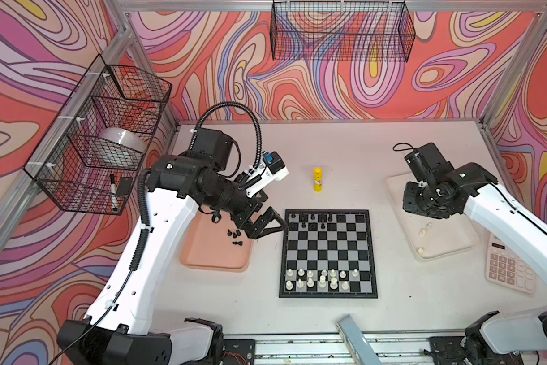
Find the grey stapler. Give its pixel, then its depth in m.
(368, 362), 0.695 m
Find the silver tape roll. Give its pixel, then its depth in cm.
(123, 137), 74.9 cm
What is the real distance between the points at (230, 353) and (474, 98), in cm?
113.0
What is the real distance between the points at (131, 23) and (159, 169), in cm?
68.9
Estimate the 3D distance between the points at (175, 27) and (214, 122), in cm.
38.7
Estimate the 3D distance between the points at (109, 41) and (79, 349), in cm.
80.4
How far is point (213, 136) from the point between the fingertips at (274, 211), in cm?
22.4
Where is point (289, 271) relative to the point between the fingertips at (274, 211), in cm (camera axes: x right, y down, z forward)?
1.9, 18.1, 14.7
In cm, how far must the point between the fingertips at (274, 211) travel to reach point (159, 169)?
27.8
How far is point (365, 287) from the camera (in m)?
0.835
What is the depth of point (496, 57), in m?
1.090
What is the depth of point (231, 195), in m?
0.588
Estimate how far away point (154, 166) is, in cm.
48.6
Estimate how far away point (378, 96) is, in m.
1.205
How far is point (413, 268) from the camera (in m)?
0.896
